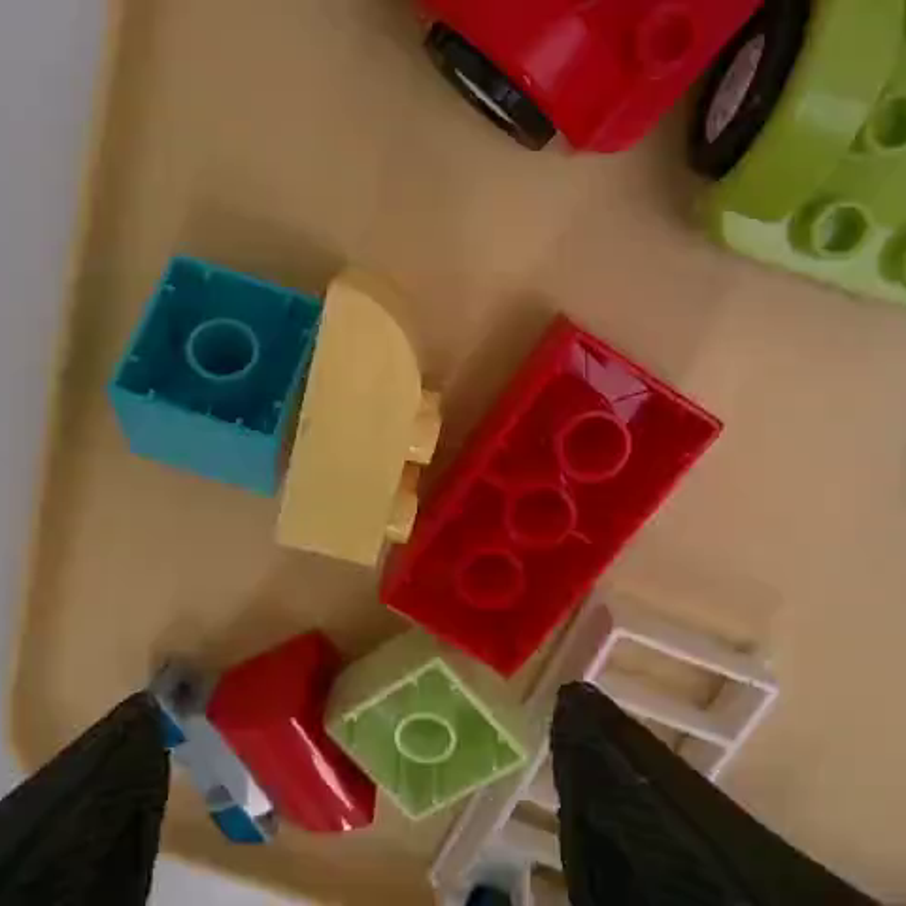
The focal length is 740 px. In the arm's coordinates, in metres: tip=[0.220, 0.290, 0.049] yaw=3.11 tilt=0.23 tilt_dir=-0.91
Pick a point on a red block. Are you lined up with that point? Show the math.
Red block: at (550, 499)
Spot straight below the gripper: (400, 560)
Offset right in the image ≈ 0.029 m
Offset up in the image ≈ 0.013 m
Image right, in the arm's axes = (cos(yaw), sin(yaw)) = (cos(3.11), sin(3.11)) = (-1.000, 0.032)
Image up, in the arm's axes = (-sin(yaw), cos(yaw)) = (-0.032, -1.000)
Move = offset right × image right + offset up × image up = 0.029 × (-1.000, 0.032) + 0.013 × (-0.032, -1.000) = (-0.029, -0.012) m
Target = tip + move = (0.220, 0.290) + (-0.029, -0.012) = (0.191, 0.278) m
Length of the move = √((-0.029)² + (-0.012)²) = 0.031 m
Lined up (within 0.02 m)? 0.031 ≥ 0.02, so no
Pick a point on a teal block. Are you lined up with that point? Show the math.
Teal block: at (193, 440)
Spot straight below the gripper: (400, 560)
Offset right in the image ≈ -0.038 m
Offset up in the image ≈ 0.025 m
Image right, in the arm's axes = (cos(yaw), sin(yaw)) = (cos(3.11), sin(3.11)) = (-1.000, 0.032)
Image up, in the arm's axes = (-sin(yaw), cos(yaw)) = (-0.032, -1.000)
Move = offset right × image right + offset up × image up = -0.038 × (-1.000, 0.032) + 0.025 × (-0.032, -1.000) = (0.037, -0.026) m
Target = tip + move = (0.220, 0.290) + (0.037, -0.026) = (0.257, 0.264) m
Length of the move = √(0.037² + (-0.026)²) = 0.045 m
Lined up (within 0.02 m)? 0.045 ≥ 0.02, so no
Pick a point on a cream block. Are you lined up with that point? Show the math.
Cream block: at (346, 435)
Spot straight below the gripper: (400, 560)
Offset right in the image ≈ -0.008 m
Offset up in the image ≈ 0.028 m
Image right, in the arm's axes = (cos(yaw), sin(yaw)) = (cos(3.11), sin(3.11)) = (-1.000, 0.032)
Image up, in the arm's axes = (-sin(yaw), cos(yaw)) = (-0.032, -1.000)
Move = offset right × image right + offset up × image up = -0.008 × (-1.000, 0.032) + 0.028 × (-0.032, -1.000) = (0.007, -0.028) m
Target = tip + move = (0.220, 0.290) + (0.007, -0.028) = (0.227, 0.262) m
Length of the move = √(0.007² + (-0.028)²) = 0.029 m
Lined up (within 0.02 m)? 0.029 ≥ 0.02, so no
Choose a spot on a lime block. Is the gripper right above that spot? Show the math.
Lime block: at (427, 725)
Spot straight below the gripper: (400, 560)
Offset right in the image ≈ 0.006 m
Offset up in the image ≈ -0.042 m
Image right, in the arm's axes = (cos(yaw), sin(yaw)) = (cos(3.11), sin(3.11)) = (-1.000, 0.032)
Image up, in the arm's axes = (-sin(yaw), cos(yaw)) = (-0.032, -1.000)
Move = offset right × image right + offset up × image up = 0.006 × (-1.000, 0.032) + (-0.042) × (-0.032, -1.000) = (-0.005, 0.042) m
Target = tip + move = (0.220, 0.290) + (-0.005, 0.042) = (0.215, 0.332) m
Length of the move = √((-0.005)² + 0.042²) = 0.042 m
Lined up (within 0.02 m)? 0.042 ≥ 0.02, so no
